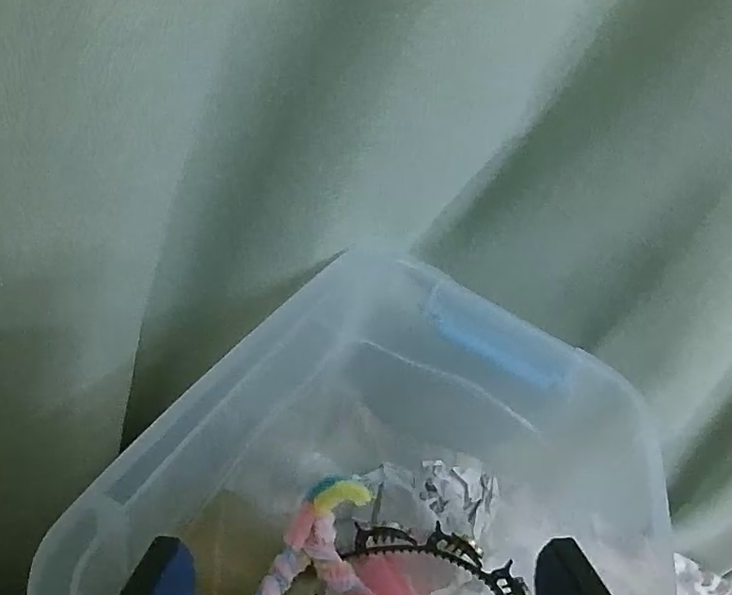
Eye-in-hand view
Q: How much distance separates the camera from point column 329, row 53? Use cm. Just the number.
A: 32.2
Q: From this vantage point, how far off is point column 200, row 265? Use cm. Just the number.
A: 38.2
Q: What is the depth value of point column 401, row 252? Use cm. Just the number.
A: 41.9
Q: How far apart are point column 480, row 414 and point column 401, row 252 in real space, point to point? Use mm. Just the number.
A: 129
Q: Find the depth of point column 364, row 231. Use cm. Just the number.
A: 39.4
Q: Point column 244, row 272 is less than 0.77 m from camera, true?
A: yes
